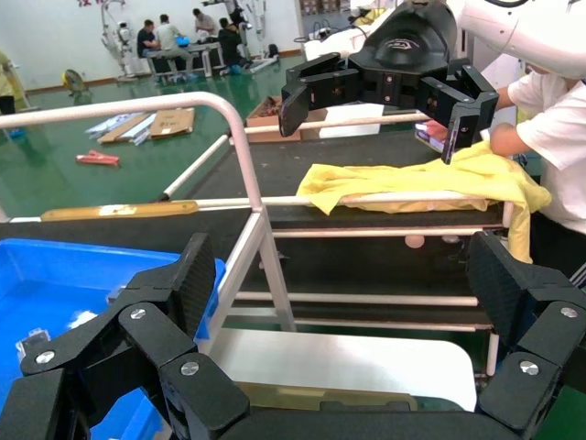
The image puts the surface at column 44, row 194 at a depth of 3.60 m.
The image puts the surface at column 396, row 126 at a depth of 1.88 m.
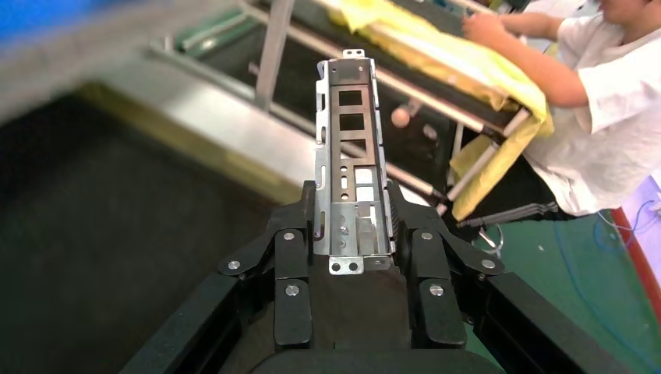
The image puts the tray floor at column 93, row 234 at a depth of 0.33 m.
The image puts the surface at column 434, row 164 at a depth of 1.35 m.
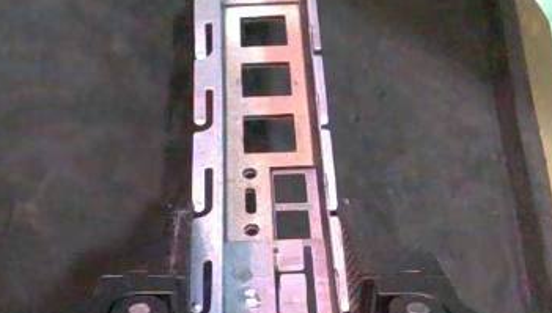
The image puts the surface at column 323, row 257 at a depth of 0.16 m.
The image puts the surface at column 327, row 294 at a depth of 0.16 m.
